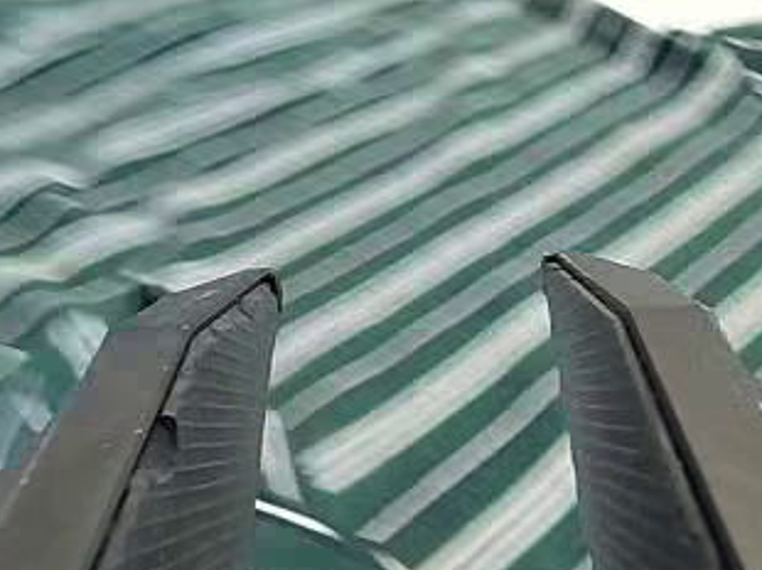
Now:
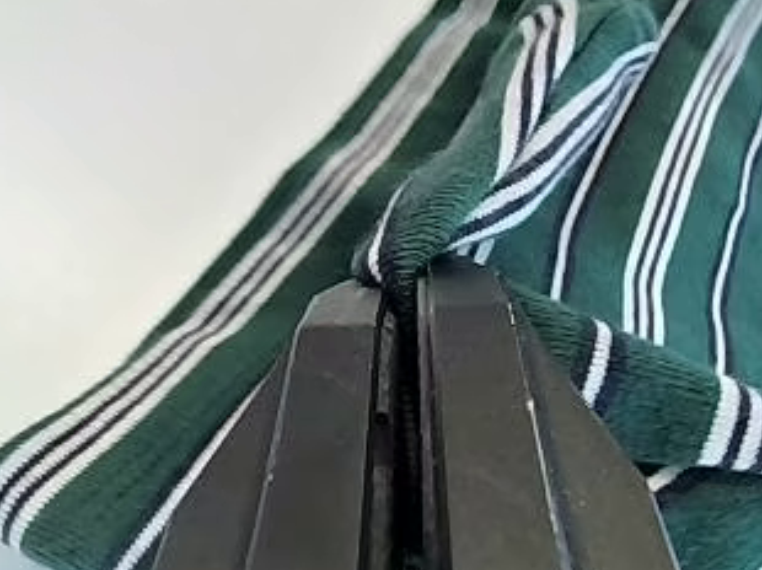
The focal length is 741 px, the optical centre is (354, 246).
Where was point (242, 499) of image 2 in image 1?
on the gripper
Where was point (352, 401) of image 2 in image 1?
on the gripper
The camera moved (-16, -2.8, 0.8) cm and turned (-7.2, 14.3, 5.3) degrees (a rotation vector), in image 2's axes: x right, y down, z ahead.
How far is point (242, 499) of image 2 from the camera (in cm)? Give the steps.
Match in image 1: it moves with the camera, so can't triangulate
Depth ≈ 6.1 cm
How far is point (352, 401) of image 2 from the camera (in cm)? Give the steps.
Match in image 1: it moves with the camera, so can't triangulate
Depth ≈ 6.8 cm
